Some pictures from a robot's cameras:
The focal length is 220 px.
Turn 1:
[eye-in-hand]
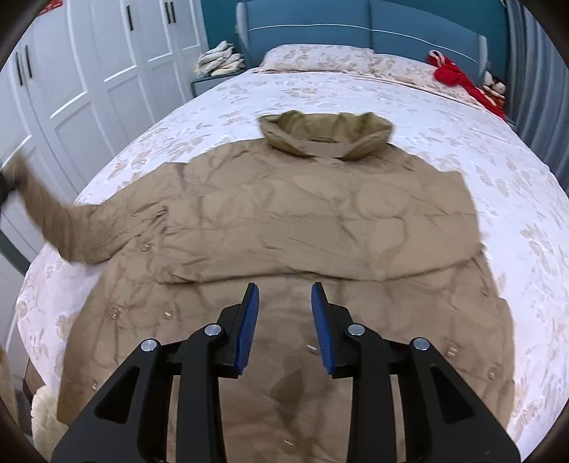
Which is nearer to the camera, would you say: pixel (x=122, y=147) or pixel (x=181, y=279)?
pixel (x=181, y=279)

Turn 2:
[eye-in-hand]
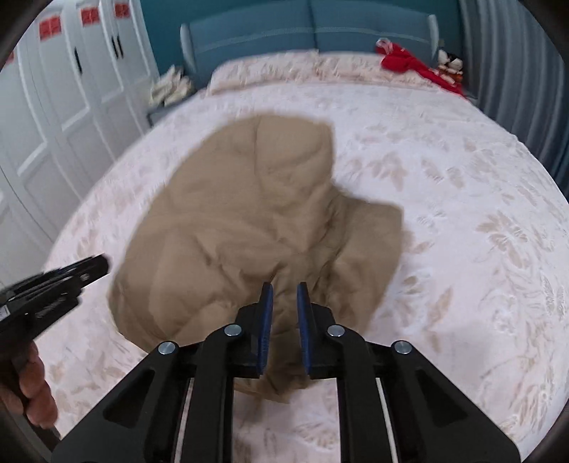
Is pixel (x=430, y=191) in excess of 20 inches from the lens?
No

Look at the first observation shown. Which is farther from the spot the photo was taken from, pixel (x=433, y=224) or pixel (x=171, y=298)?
pixel (x=433, y=224)

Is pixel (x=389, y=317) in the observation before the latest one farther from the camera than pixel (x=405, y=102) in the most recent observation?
No

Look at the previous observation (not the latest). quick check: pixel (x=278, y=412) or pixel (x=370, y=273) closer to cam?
pixel (x=278, y=412)

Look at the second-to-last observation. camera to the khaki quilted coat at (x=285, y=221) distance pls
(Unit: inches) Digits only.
9.7

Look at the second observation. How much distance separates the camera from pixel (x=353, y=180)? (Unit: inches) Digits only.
14.4

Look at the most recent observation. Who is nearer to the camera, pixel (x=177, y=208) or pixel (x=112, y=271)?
pixel (x=177, y=208)

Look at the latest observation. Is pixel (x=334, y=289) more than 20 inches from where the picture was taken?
No

